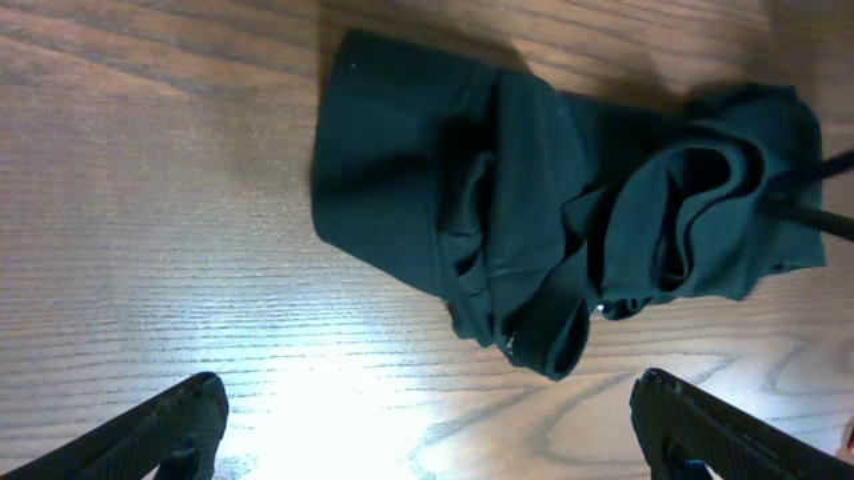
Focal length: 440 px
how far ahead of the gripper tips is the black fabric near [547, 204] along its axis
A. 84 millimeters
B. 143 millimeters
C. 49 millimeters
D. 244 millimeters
B
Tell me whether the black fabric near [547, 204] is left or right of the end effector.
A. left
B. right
B
